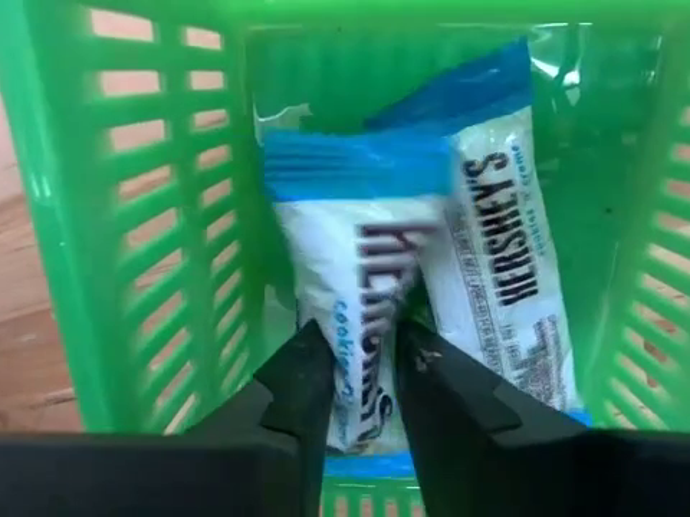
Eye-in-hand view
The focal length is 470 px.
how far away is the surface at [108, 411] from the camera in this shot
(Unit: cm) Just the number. 6.3
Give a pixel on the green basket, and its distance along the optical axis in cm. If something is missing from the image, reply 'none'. [108, 216], 5.9 cm
